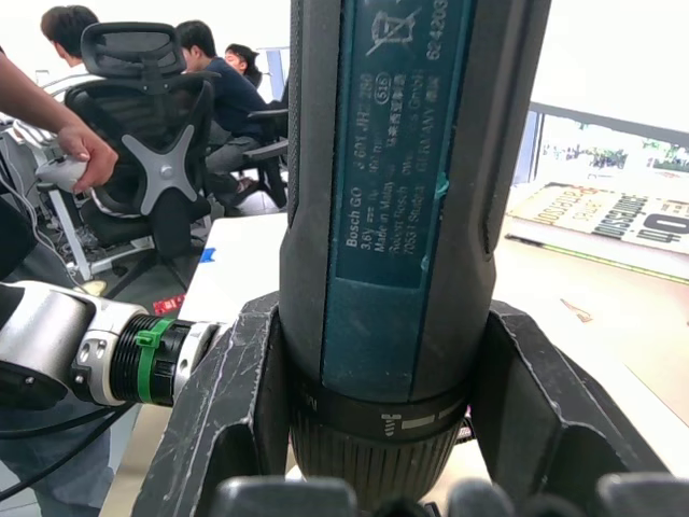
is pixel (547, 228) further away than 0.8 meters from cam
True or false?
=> false
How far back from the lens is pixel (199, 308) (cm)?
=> 45.1 centimeters
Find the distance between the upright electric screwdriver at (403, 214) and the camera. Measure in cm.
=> 5.9 centimeters
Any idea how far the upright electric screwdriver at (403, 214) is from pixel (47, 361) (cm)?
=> 26.8 centimeters
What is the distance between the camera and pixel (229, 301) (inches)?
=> 18.1 inches
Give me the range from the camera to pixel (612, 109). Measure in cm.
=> 96.7 centimeters
